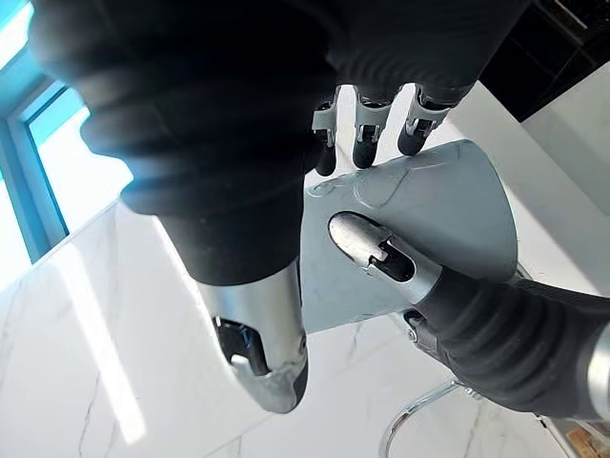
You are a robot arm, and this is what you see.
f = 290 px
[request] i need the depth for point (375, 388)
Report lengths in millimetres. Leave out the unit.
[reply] 583
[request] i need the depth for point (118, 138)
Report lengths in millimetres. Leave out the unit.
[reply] 48
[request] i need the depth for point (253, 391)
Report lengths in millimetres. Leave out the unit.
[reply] 83
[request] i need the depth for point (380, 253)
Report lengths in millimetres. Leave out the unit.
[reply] 116
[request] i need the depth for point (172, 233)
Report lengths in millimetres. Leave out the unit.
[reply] 62
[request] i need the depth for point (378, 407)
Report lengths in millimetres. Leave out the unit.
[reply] 578
